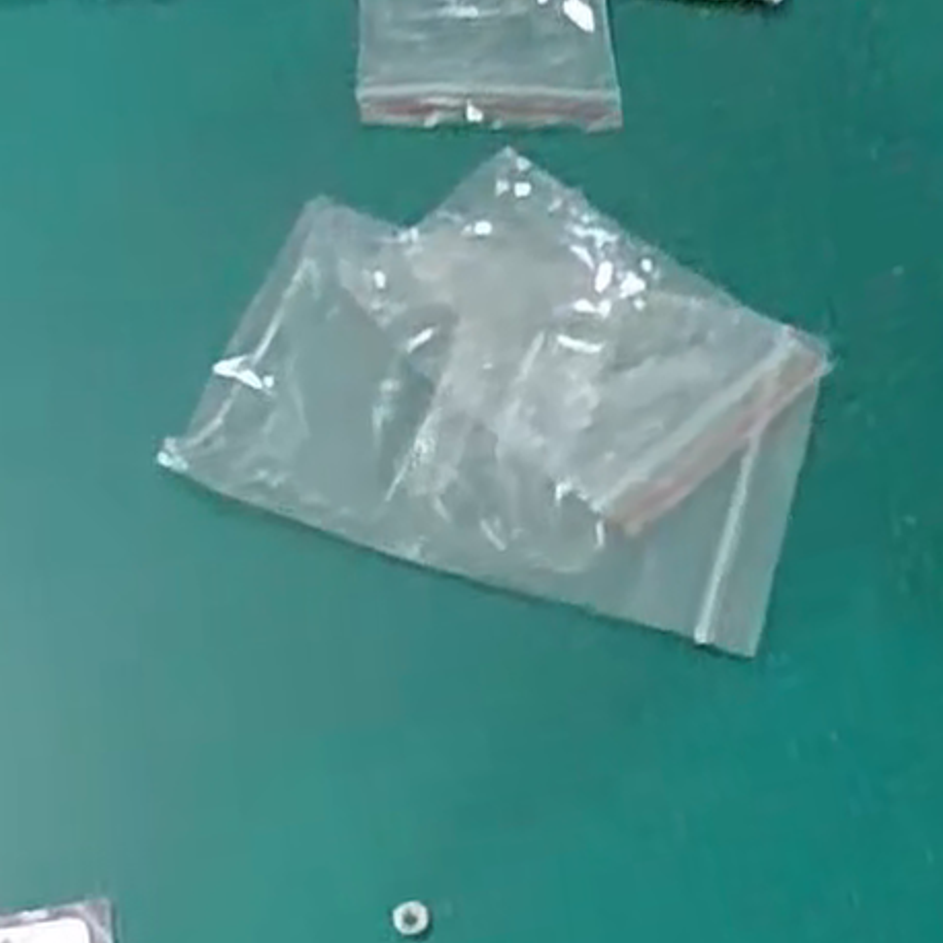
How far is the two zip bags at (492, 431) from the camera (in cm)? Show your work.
Endpoints: (250, 301), (796, 495)
True size ≈ 16.4 cm
Apparent size = √((796 − 250)² + (495 − 301)²) = 579 px
Focal length ≈ 1620 px
Distance = focal length × true size / apparent size = 1620 × 16.4 / 579 = 45.9 cm
